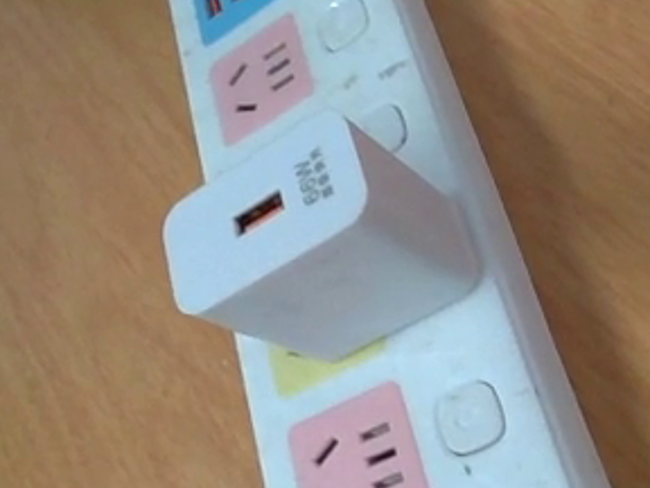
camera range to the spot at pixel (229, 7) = 29.4 cm
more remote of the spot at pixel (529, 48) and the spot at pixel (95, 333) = the spot at pixel (95, 333)
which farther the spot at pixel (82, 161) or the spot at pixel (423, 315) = the spot at pixel (82, 161)
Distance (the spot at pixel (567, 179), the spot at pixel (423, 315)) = 6.1 cm
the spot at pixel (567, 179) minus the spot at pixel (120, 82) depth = -12.6 cm
